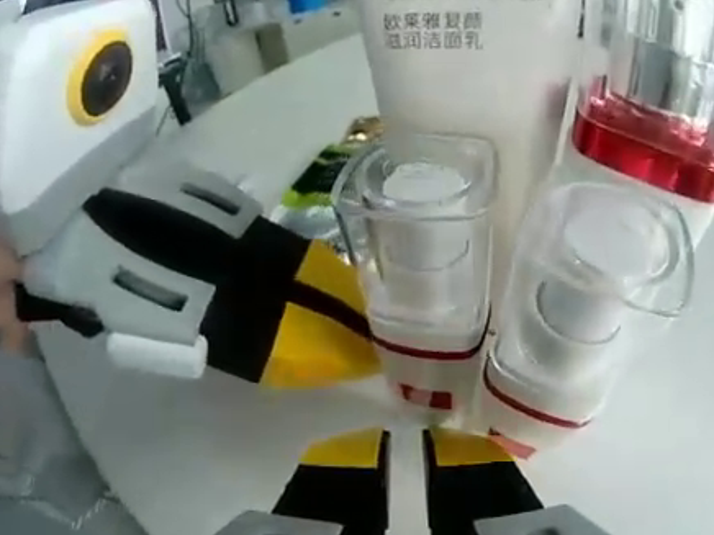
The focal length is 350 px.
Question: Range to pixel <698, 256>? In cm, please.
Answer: 15.5 cm

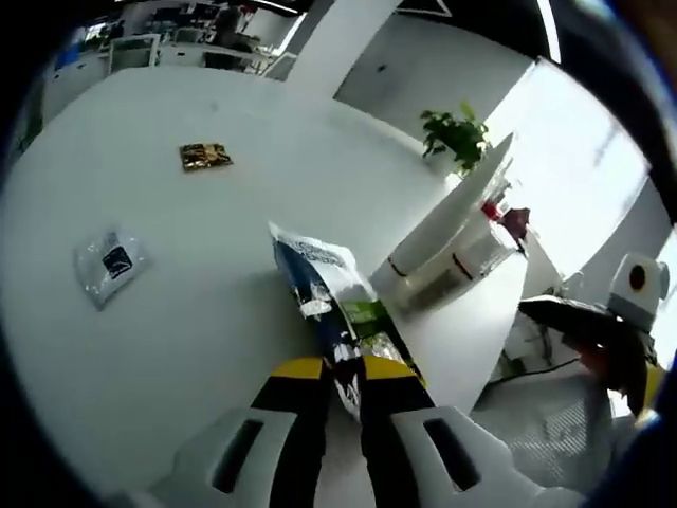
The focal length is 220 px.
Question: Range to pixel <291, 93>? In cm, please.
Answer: 64.3 cm

